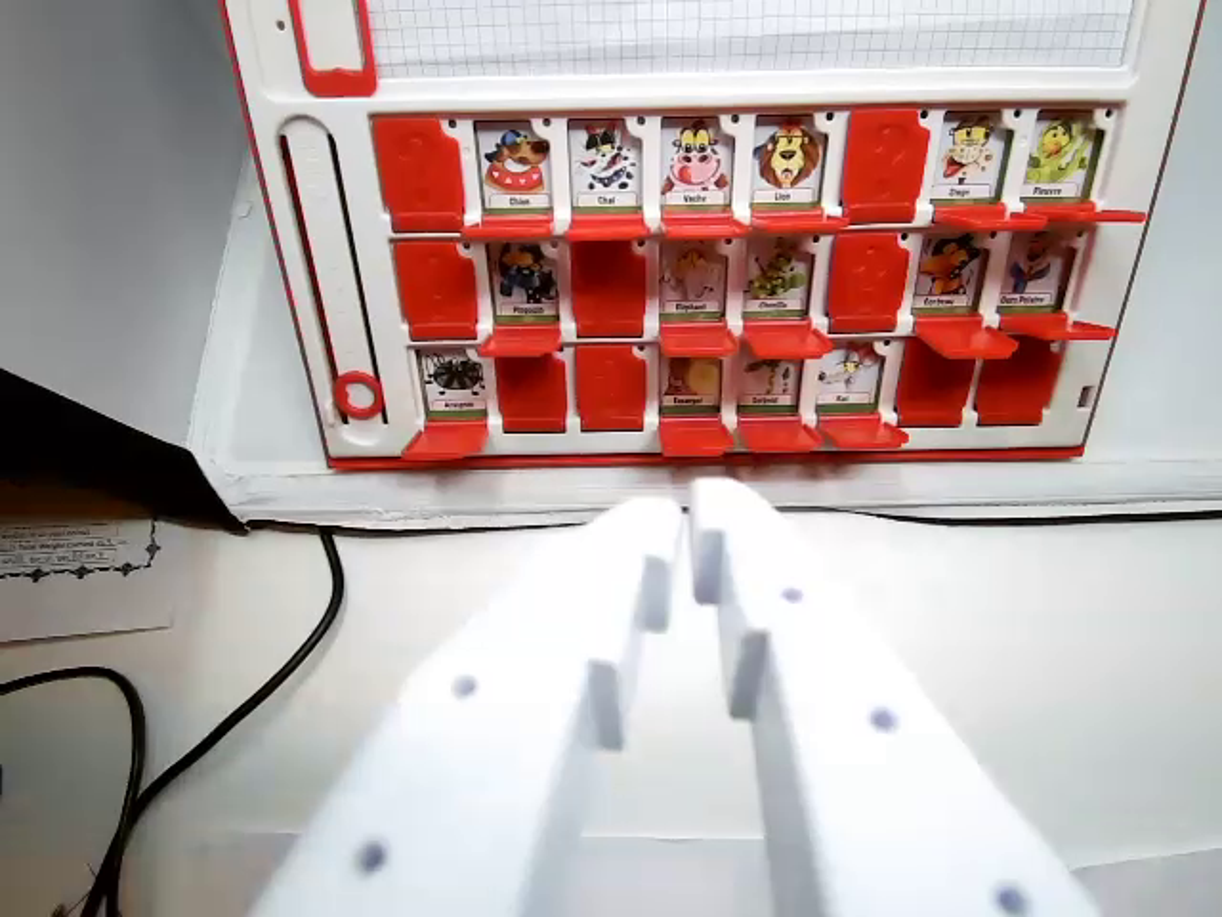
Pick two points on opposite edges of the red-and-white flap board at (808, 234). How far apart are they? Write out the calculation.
Physical span ≈ 31.0 cm
Opposite edges: (273, 234), (1142, 234)
Span in the image = 1142 - 273 = 869 px
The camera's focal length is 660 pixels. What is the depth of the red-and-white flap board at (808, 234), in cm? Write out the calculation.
Depth = focal length × physical span / span in the image = 660 × 31.0 / 869 = 23.5 cm
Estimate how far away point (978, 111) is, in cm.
22.6
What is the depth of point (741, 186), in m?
0.233
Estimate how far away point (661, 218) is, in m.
0.235
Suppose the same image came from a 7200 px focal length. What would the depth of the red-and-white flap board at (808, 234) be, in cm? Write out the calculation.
Depth = focal length × physical span / span in the image = 7200 × 31.0 / 869 = 256.8 cm
